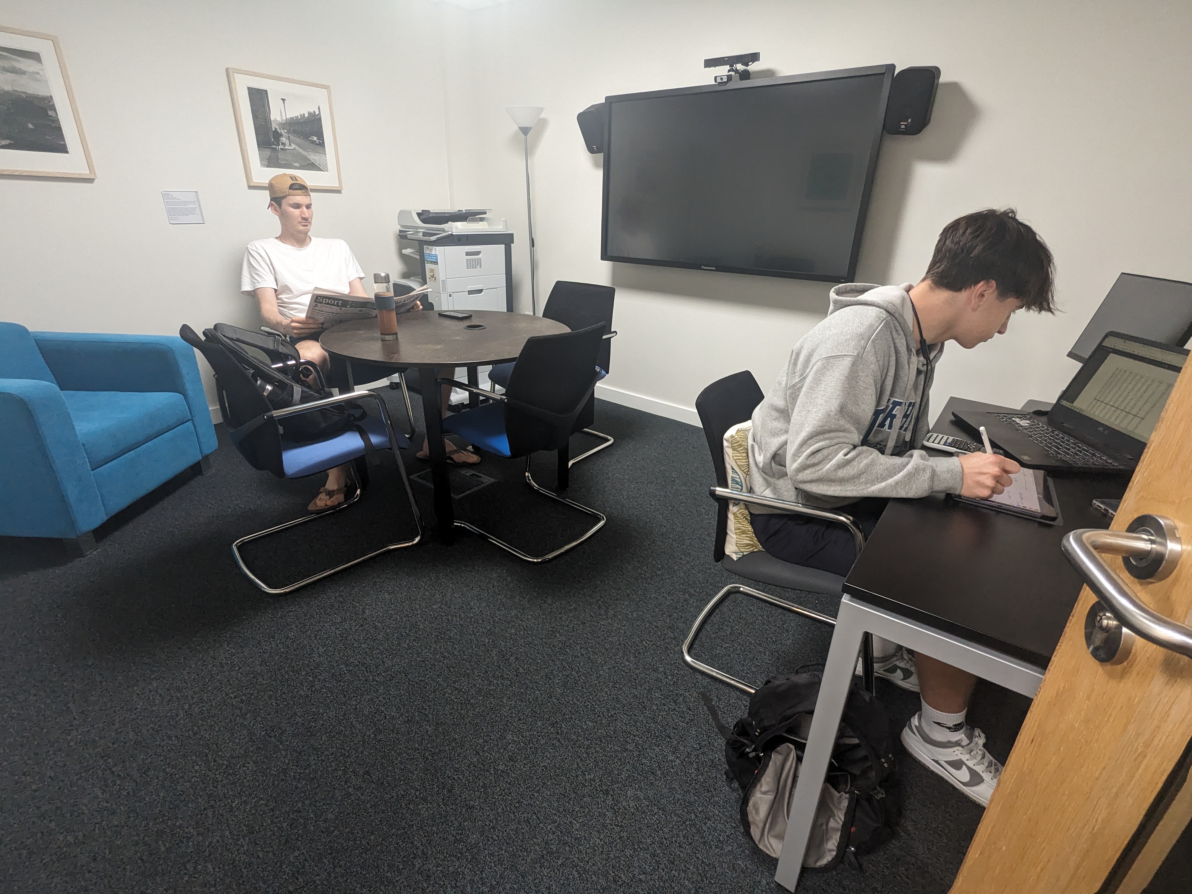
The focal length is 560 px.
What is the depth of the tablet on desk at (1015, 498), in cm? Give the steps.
Edge pixels: (952, 495), (1056, 522)
Actual size ≈ 21.7 cm
Size in the image = √((1056 − 952)² + (522 − 495)²) = 107 px
Depth = focal length × actual size ÷ size in the image = 560 × 21.7 ÷ 107 = 113.6 cm
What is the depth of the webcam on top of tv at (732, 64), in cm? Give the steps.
Edge pixels: (703, 65), (760, 58)
Actual size ≈ 27.3 cm
Size in the image = √((760 − 703)² + (65 − 58)²) = 57 px
Depth = focal length × actual size ÷ size in the image = 560 × 27.3 ÷ 57 = 268.2 cm
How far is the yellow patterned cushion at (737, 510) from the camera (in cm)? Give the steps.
Edge pixels: (733, 425), (743, 555)
Actual size ≈ 33.5 cm
Size in the image = √((743 − 733)² + (555 − 425)²) = 130 px
Depth = focal length × actual size ÷ size in the image = 560 × 33.5 ÷ 130 = 144.3 cm
